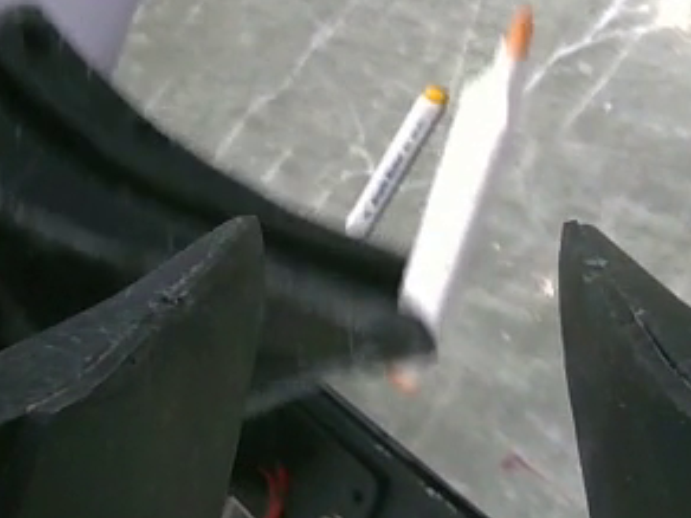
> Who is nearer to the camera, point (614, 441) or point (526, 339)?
point (614, 441)
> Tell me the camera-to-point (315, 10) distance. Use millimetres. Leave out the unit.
557
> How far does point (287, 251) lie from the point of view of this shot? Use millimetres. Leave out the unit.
220
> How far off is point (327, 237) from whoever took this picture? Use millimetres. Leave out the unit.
224
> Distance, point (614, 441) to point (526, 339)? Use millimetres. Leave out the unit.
358
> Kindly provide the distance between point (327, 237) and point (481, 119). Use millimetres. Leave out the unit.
57
